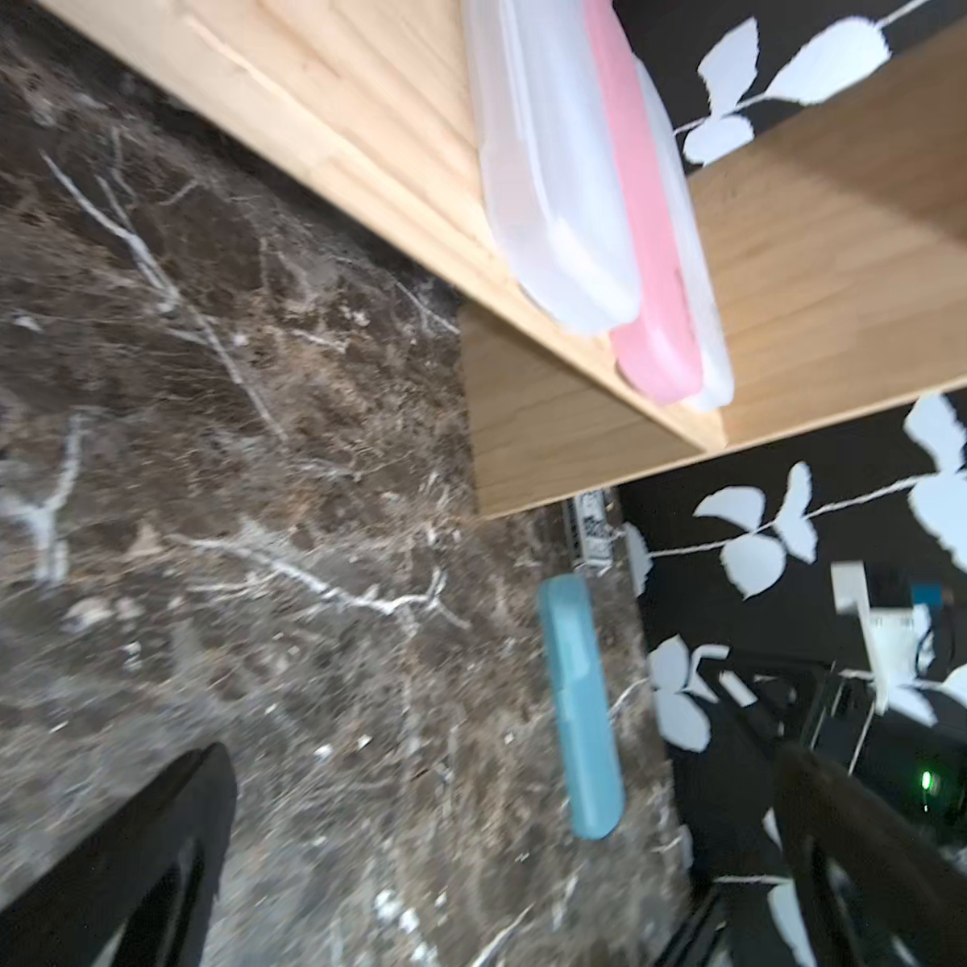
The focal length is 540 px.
Query: left or right of the jaws: the pink case located at 653,344
Result: Right
Query: left or right of the jaws: the light blue case located at 589,753
Result: Right
Query: Using the camera on my hand, how far up or down is the pink case located at 653,344 from where I point?
Result: Up 0.032 m
Query: What is the projected distance from the fingertips to the pink case located at 653,344 along the approach direction?
Result: 0.151 m
Query: How far ahead along the tool axis is the light blue case located at 589,753 from the TCP?
Result: 0.266 m
